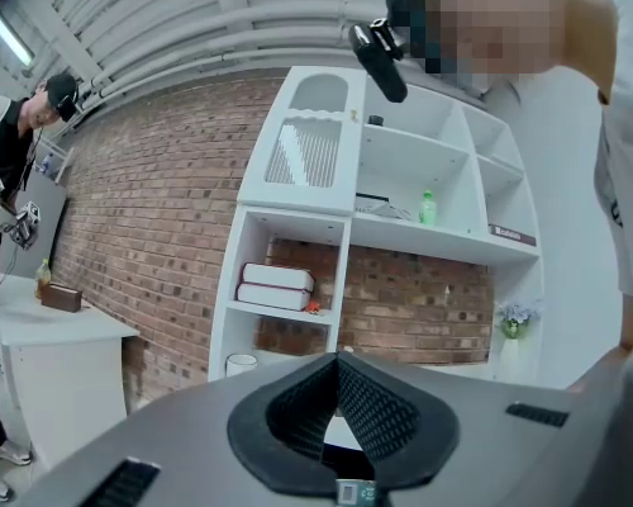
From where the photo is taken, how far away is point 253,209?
1.579 ft

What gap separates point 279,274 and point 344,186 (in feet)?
0.902

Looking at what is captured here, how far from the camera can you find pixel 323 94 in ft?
1.842

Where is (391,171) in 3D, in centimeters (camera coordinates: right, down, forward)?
(30.3, -33.9, 71.3)

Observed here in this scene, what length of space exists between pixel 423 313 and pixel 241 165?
1.078 m

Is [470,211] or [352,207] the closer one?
[352,207]

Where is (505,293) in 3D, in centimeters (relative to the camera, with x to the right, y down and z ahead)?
(76.0, 15.7, 55.0)

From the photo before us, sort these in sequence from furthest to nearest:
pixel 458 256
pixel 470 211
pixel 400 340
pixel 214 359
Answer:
pixel 400 340
pixel 458 256
pixel 470 211
pixel 214 359

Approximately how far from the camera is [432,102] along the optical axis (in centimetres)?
60.6

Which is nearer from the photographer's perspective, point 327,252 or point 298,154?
point 298,154

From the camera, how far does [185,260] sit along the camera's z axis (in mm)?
798

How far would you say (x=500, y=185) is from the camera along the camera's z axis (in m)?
0.570

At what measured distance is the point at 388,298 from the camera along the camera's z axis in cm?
70.8

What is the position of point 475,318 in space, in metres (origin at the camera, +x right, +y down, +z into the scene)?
(0.705, 0.290, 0.658)

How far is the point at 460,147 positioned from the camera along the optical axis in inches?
19.98

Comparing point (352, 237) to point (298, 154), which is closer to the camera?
point (298, 154)

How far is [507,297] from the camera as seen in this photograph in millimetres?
542

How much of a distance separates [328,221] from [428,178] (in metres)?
0.534

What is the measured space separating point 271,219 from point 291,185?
11.2cm

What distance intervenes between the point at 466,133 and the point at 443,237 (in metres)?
0.454

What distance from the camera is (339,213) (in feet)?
1.503

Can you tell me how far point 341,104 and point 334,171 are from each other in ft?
0.962

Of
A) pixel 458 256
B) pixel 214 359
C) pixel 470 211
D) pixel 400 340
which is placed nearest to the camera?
pixel 214 359
